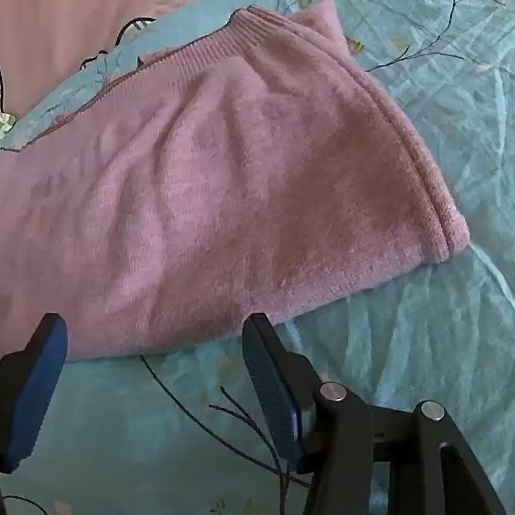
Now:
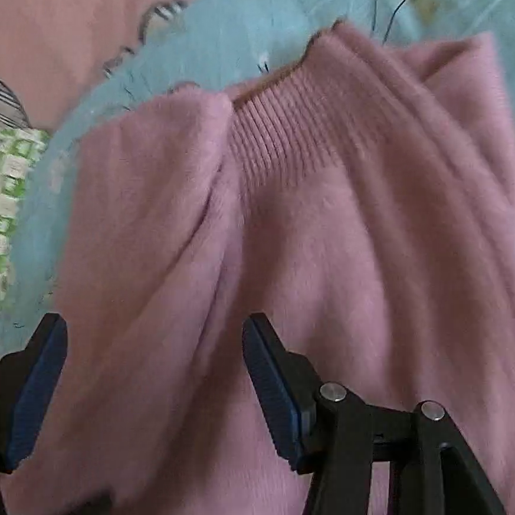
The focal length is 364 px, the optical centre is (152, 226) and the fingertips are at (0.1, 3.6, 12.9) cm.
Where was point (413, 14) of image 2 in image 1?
[298, 5]
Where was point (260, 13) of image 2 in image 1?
[208, 19]
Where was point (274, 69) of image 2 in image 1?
[208, 34]
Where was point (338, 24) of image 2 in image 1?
[250, 7]
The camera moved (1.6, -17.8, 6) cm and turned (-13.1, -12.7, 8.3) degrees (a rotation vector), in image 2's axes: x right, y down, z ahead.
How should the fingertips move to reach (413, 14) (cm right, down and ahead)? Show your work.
In image 1: (298, 5)
Lens distortion: too large to triangulate
Estimated depth ≈ 13.6 cm
Right of the camera ≈ 14.4 cm
Down from the camera ≈ -11.8 cm
From the fingertips = (right, down, depth) - fingertips = (14.4, -11.8, 13.6) - (0.1, 3.6, 12.9) = (14.3, -15.4, 0.7) cm
Would closing now pinch that exact spot? no
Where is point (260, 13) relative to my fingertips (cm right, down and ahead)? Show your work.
In image 1: (208, 19)
Lens distortion: too large to triangulate
Estimated depth ≈ 23.4 cm
Right of the camera ≈ 8.2 cm
Down from the camera ≈ -16.2 cm
From the fingertips = (right, down, depth) - fingertips = (8.2, -16.2, 23.4) - (0.1, 3.6, 12.9) = (8.1, -19.8, 10.5) cm
Would closing now pinch that exact spot? no
